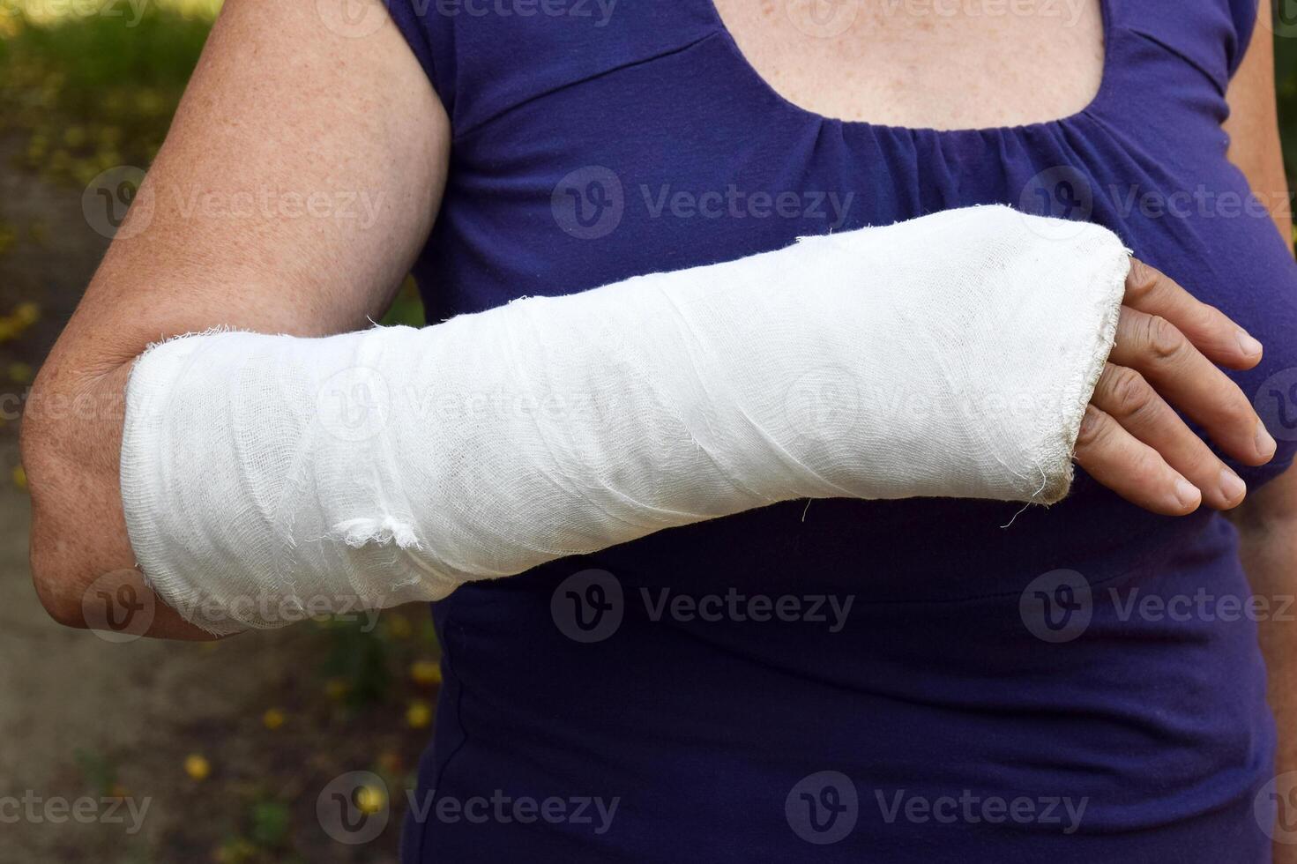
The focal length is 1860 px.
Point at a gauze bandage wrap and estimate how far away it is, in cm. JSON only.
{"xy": [613, 417], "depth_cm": 54.4}
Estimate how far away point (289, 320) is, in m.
0.57
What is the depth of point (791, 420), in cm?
54.1
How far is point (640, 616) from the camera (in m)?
0.61
